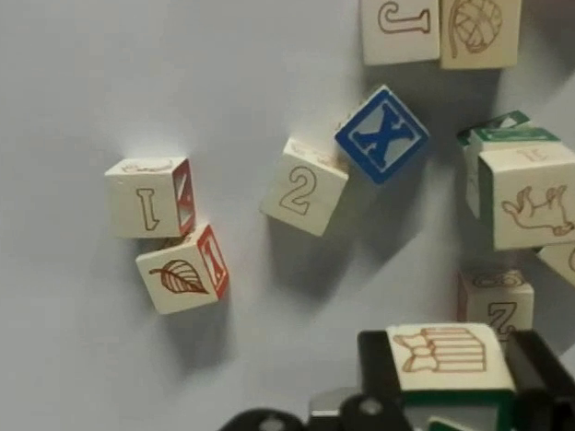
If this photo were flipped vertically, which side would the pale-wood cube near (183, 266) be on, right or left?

Left

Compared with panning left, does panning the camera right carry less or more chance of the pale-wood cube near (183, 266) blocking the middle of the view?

Less

